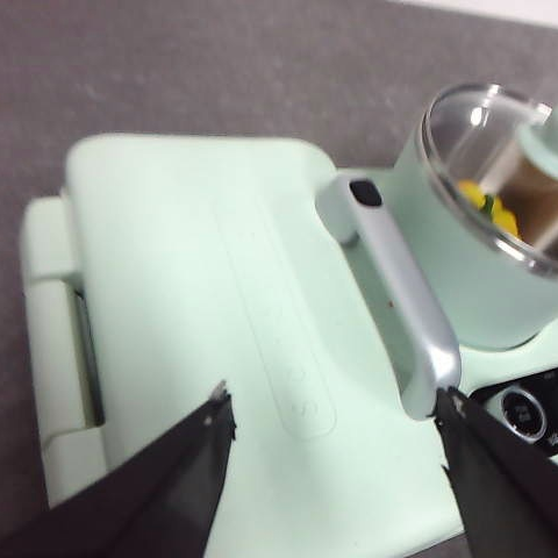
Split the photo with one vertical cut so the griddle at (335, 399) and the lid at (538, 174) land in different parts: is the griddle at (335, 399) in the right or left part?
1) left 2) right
1)
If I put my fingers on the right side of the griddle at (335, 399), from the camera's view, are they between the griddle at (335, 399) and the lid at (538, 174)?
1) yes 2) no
1)
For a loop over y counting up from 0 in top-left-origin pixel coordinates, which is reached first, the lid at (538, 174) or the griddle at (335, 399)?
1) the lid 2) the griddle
1)
